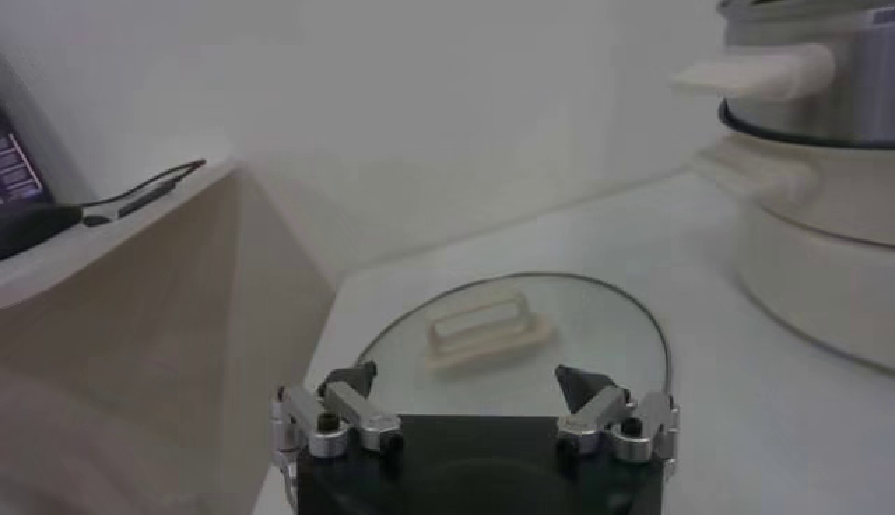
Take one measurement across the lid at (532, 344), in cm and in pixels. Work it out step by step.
True size ~ 27.1 cm
Opposite edges: (371, 344), (666, 344)
Apparent size = 666 - 371 = 295 px
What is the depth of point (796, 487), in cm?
23.9
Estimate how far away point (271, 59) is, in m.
0.54
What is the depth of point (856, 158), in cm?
22.7
